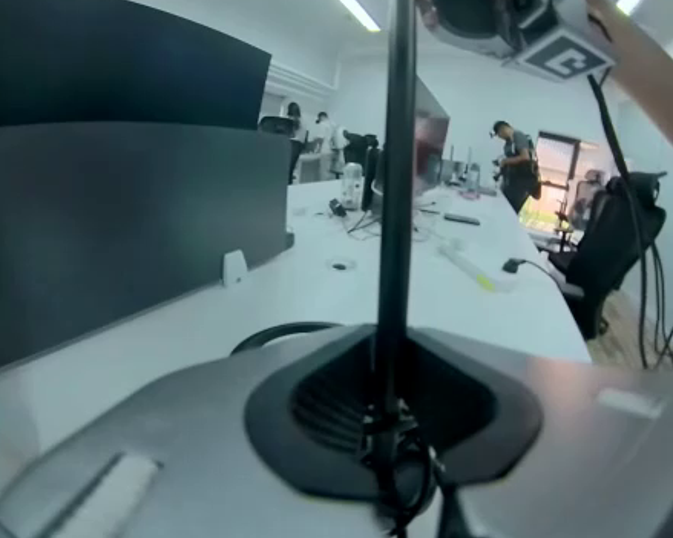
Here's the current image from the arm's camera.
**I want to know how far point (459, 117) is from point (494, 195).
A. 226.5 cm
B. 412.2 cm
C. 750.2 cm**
A

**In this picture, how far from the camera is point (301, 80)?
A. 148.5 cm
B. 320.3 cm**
B

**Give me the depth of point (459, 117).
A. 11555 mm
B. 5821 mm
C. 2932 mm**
C

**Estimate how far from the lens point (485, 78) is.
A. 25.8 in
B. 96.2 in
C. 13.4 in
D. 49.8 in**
B

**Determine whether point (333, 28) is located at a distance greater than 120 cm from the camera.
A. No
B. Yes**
B

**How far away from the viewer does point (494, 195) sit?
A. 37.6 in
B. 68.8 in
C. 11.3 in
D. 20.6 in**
B

